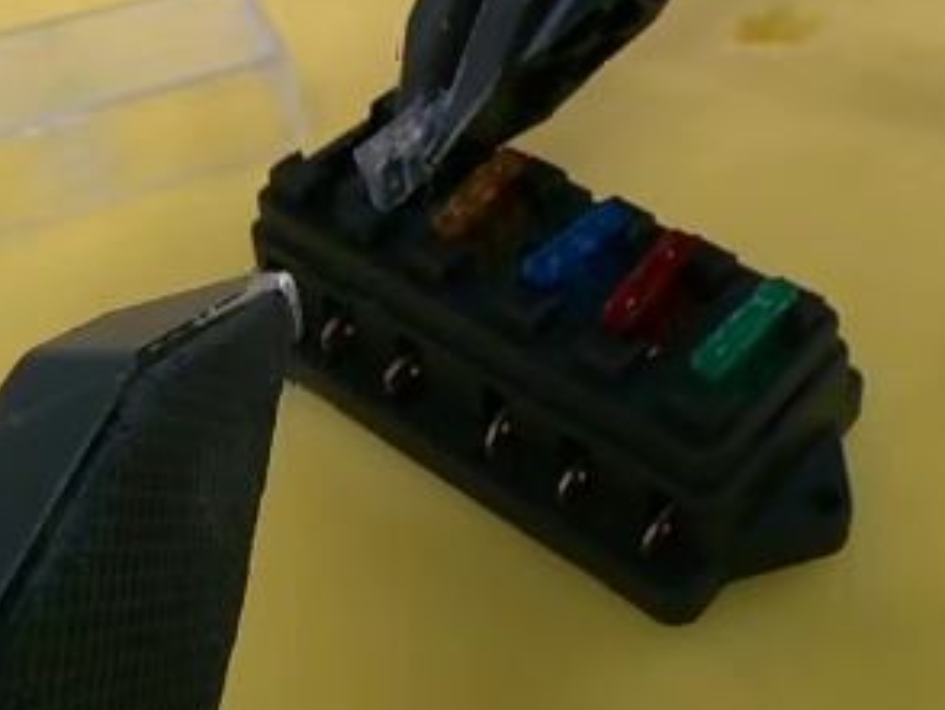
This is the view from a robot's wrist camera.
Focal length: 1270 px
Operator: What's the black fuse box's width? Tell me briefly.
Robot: Maybe 48 mm.
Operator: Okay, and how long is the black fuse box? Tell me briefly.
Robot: I make the black fuse box about 101 mm.
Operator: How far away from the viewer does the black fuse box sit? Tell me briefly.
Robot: 167 mm or so.
